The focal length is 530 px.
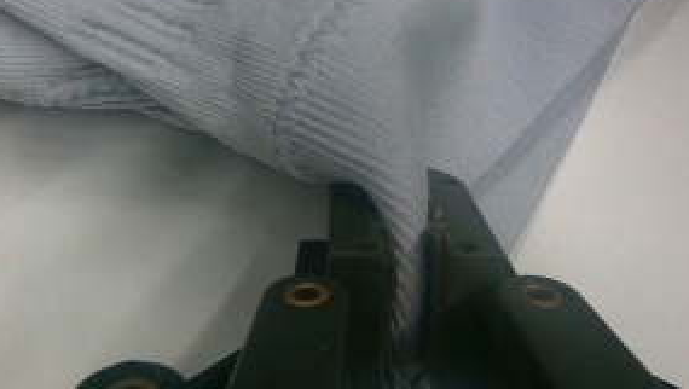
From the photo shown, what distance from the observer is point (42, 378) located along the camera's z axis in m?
0.113

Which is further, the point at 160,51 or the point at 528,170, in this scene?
the point at 528,170

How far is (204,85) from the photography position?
0.097 meters

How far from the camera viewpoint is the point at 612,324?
121 mm

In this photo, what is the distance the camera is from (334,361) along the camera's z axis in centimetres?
6.1

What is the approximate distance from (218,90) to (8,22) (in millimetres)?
47

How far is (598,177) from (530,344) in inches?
3.35

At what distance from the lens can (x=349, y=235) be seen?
0.084 m

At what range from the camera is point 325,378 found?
0.190 ft

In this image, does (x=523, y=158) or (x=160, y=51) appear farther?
(x=523, y=158)

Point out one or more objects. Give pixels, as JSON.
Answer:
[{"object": "garment", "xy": [315, 25]}]

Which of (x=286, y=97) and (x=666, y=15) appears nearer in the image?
(x=286, y=97)

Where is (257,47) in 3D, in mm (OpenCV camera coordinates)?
(-16, -26, 94)

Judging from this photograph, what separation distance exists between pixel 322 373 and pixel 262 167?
8.0 cm

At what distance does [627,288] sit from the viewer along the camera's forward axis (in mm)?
124

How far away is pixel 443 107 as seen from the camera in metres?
0.115

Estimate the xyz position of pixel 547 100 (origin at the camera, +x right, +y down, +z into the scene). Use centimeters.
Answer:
(4.7, -2.2, 12.2)
